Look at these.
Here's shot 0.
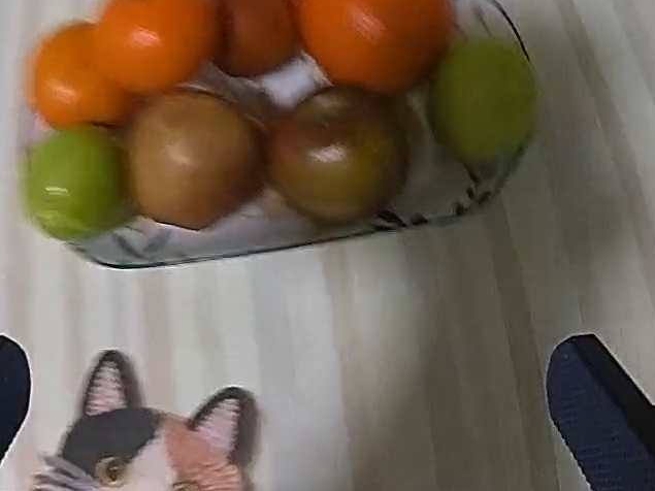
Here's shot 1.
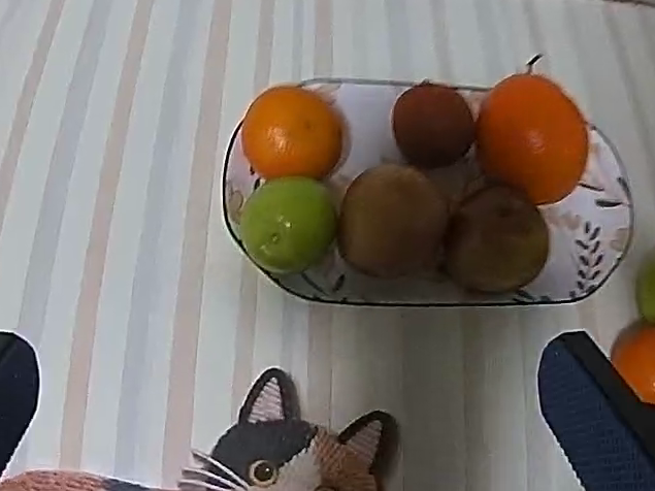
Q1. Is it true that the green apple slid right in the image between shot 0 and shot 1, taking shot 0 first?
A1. Yes.

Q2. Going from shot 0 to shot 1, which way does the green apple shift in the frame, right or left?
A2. Right.

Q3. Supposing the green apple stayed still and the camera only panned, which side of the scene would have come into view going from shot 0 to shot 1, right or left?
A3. Left.

